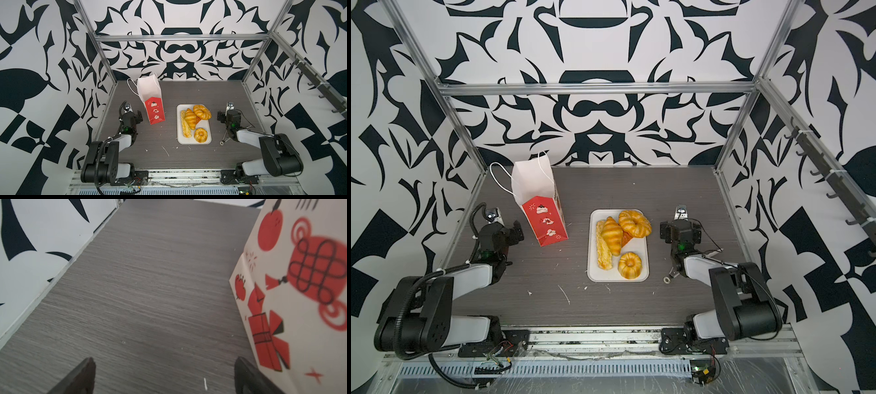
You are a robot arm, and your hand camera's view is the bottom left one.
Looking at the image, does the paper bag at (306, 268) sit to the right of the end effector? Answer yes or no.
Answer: yes
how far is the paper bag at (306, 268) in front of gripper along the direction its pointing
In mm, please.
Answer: 29
